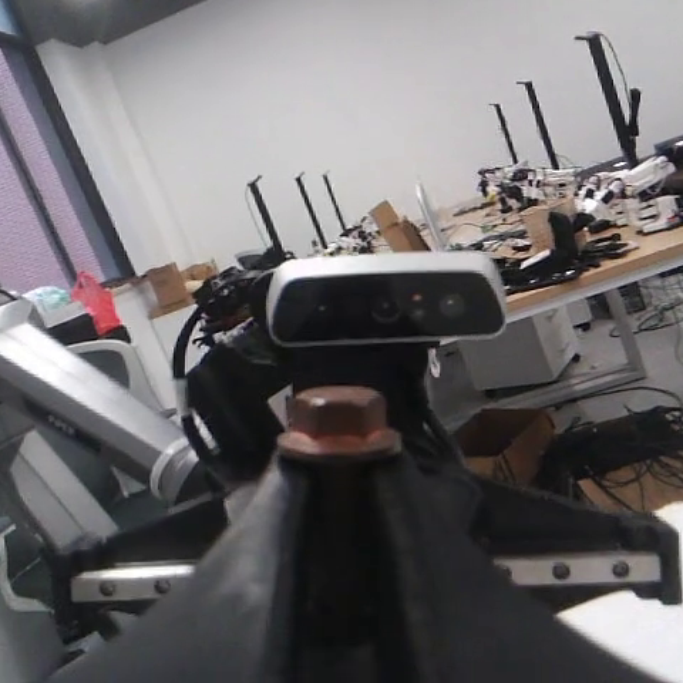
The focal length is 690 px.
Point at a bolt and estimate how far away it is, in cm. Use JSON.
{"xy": [336, 423], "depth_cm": 11.0}
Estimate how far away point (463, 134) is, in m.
4.87
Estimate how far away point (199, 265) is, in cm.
537.6
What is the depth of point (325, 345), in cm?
22.3
